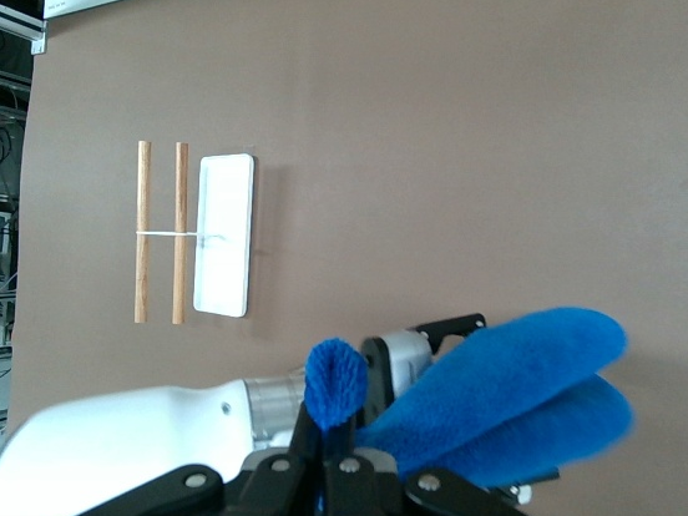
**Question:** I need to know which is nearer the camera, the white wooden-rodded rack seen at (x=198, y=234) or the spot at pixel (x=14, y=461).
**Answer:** spot at pixel (x=14, y=461)

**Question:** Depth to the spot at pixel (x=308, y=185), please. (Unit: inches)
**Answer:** 26.1

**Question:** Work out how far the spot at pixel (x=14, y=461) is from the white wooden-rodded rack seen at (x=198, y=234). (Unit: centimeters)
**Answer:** 48.7

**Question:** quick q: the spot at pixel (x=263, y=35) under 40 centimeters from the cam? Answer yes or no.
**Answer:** no

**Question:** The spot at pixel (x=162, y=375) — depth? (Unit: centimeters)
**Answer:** 82.9

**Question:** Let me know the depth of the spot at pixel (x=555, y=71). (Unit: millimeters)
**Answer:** 487

